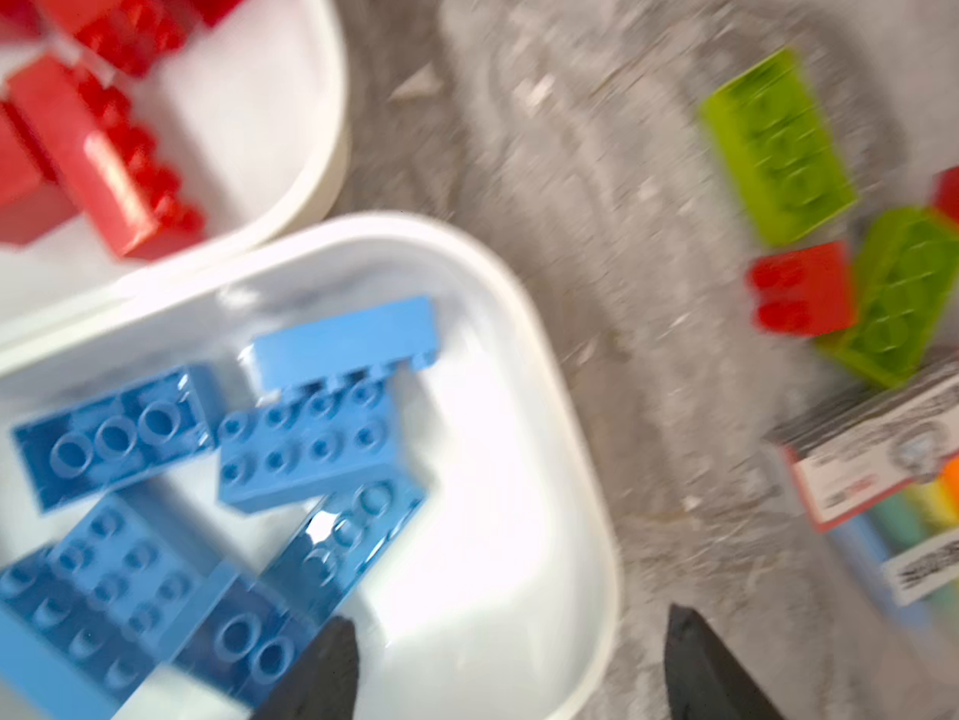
Q: If the wrist turned the camera away from the lime green plastic brick at (762, 116), would it be turning left or right?
A: left
Q: If this image were a map with north pointing up, which of the lime green plastic brick at (762, 116) or the blue brick at (142, 426) would lie further north?
A: the lime green plastic brick
Q: After a 90-degree clockwise rotation of the image, is the blue brick at (142, 426) positioned above or below the lime green plastic brick at (762, 116)?
A: above
Q: With y measured downward from the top of the image, whose center has the higher y number, the lime green plastic brick at (762, 116) or the blue brick at (142, 426)?
A: the blue brick
